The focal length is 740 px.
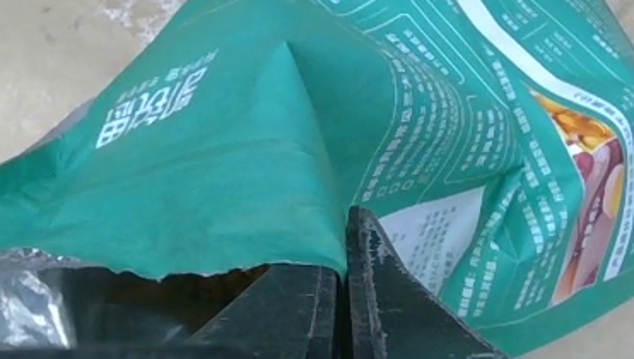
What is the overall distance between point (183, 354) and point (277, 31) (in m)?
0.121

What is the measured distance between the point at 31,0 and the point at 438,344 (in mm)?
450

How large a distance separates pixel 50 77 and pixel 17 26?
40 millimetres

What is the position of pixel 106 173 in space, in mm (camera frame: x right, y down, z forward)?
(-42, -1, 152)

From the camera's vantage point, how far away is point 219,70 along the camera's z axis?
0.149 meters

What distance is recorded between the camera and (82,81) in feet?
1.512

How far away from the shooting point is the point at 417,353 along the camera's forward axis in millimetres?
83

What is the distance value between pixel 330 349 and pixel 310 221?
33 millimetres

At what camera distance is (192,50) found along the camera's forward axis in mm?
164

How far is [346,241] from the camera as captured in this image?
5.06 inches

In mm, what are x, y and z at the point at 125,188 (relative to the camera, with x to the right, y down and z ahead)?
(-36, 2, 143)

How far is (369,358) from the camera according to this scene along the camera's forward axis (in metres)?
0.081

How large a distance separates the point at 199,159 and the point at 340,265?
0.118ft

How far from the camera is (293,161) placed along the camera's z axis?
0.126 m

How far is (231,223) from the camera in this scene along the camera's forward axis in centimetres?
12.2

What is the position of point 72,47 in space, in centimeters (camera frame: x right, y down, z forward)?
(-15.1, -8.3, 46.4)

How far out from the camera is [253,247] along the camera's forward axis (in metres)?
0.119
